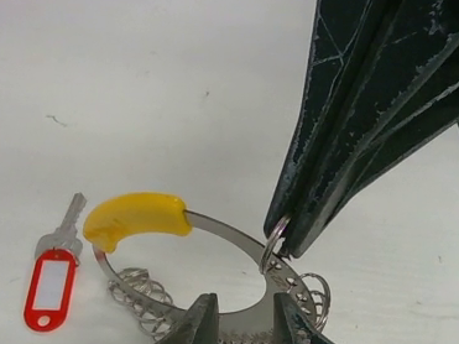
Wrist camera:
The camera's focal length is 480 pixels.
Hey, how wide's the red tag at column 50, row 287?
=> 2.3 cm
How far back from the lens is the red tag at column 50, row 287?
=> 26.1 cm
